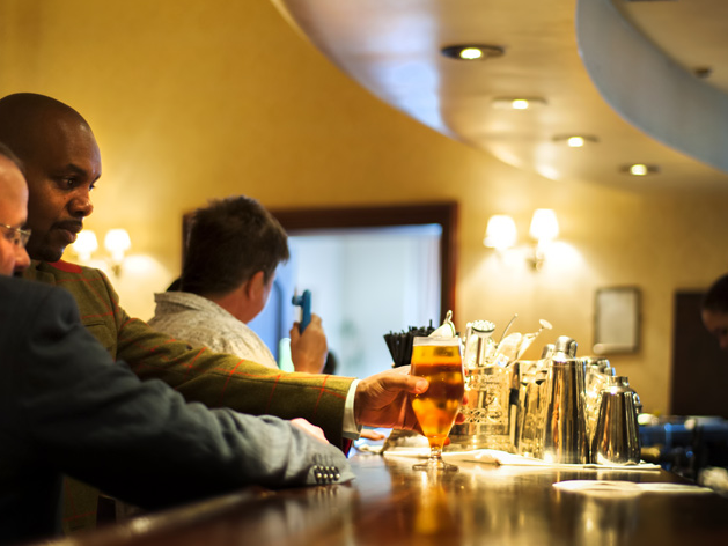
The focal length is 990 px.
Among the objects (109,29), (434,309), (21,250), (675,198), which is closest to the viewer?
(21,250)

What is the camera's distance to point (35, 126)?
1922mm

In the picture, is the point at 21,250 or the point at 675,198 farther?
the point at 675,198

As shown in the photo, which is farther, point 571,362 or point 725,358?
point 725,358

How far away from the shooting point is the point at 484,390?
1.95 metres

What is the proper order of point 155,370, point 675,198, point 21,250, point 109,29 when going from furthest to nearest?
1. point 109,29
2. point 675,198
3. point 155,370
4. point 21,250

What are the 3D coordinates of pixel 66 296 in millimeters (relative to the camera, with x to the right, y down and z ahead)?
(-326, 26, 1080)

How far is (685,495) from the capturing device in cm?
133

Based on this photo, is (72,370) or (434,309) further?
(434,309)

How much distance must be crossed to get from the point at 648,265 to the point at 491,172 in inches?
49.9

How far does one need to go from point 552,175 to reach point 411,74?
2423 millimetres

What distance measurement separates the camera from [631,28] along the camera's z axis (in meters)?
4.71

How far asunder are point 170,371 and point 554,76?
284cm

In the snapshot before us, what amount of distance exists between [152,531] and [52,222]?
127 centimetres

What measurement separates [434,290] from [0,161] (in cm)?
1036

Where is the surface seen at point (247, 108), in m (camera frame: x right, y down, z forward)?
(-0.91, -1.29, 7.72)

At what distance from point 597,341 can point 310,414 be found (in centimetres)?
548

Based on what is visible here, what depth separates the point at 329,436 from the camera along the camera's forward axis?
161 cm

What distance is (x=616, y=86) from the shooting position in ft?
14.9

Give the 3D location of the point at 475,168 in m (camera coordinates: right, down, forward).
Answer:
(0.79, -0.75, 7.05)

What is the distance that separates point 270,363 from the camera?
2569 mm

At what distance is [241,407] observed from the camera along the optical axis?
5.41 feet

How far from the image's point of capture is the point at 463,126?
207 inches
